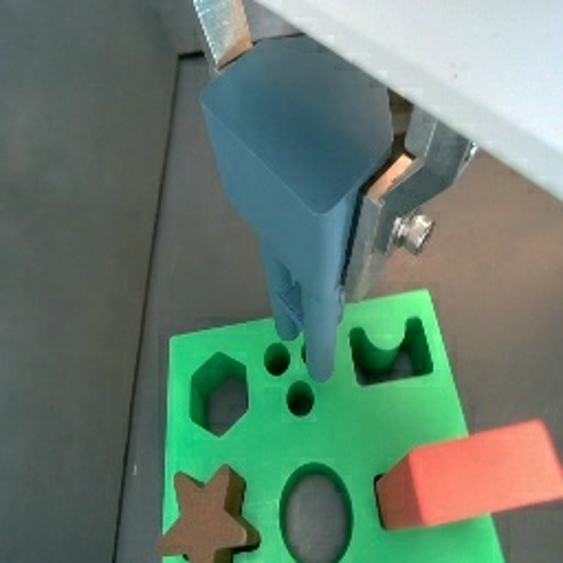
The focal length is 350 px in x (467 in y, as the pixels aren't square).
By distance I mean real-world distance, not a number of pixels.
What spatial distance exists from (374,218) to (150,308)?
312mm

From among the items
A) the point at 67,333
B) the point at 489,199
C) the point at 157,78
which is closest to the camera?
the point at 67,333

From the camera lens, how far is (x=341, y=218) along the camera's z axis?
12.6cm

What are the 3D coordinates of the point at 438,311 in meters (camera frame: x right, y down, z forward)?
(0.164, 0.021, 0.343)

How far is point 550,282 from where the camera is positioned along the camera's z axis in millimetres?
341

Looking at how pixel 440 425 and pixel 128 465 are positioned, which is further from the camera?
pixel 128 465

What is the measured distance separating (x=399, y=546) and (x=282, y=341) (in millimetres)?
139

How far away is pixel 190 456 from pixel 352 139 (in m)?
0.221

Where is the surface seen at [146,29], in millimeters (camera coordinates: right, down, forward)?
(-185, -275, 492)

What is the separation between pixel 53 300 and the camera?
0.310 metres

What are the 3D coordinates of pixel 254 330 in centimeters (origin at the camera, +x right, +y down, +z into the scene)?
(-1.8, 3.1, 30.1)

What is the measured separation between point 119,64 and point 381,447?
45.1 centimetres

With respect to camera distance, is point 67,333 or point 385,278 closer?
point 67,333

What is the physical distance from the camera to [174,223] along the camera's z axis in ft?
1.373

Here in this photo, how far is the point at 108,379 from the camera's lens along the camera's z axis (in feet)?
1.065

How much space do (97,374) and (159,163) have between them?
21.9cm

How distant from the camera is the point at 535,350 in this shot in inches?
12.54

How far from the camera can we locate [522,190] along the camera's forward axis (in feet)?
1.263

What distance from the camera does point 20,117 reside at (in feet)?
1.097

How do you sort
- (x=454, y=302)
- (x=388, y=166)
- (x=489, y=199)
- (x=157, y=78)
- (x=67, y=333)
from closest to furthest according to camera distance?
(x=388, y=166)
(x=67, y=333)
(x=454, y=302)
(x=489, y=199)
(x=157, y=78)

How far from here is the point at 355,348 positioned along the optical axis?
0.315 meters

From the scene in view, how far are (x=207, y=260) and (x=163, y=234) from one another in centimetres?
6.6

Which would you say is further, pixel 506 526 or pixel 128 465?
pixel 128 465
